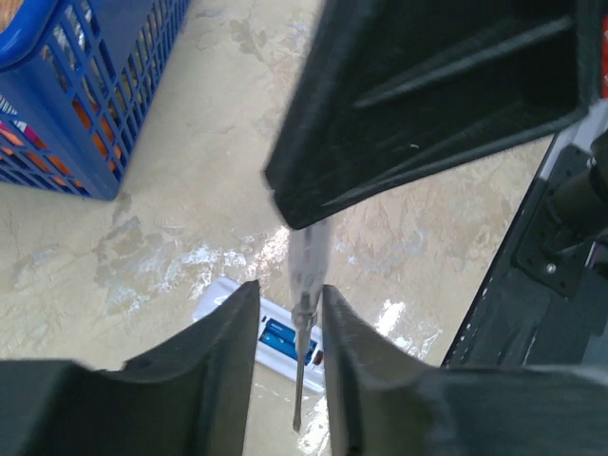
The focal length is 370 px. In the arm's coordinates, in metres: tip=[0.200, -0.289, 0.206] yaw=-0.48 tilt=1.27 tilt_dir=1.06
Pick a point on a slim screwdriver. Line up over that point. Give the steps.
Slim screwdriver: at (305, 271)
Spot straight below the gripper: (289, 292)
Offset right in the picture ≈ 0.002 m
Offset up in the picture ≈ 0.000 m
Picture right, in the arm's axes = (cos(yaw), sin(yaw)) = (cos(-0.48), sin(-0.48)) = (0.887, -0.462)
Picture up, in the arm's axes = (-sin(yaw), cos(yaw)) = (0.462, 0.887)
Move = offset right * picture right + offset up * picture up = 0.002 * (0.887, -0.462) + 0.000 * (0.462, 0.887) = (0.002, -0.001) m
New position = tip + move = (0.200, -0.289) + (0.002, -0.001) = (0.202, -0.290) m
Length of the move = sqrt(0.002^2 + (-0.001)^2) = 0.002 m
Lined up already (within 0.02 m)? 0.002 < 0.02, so yes
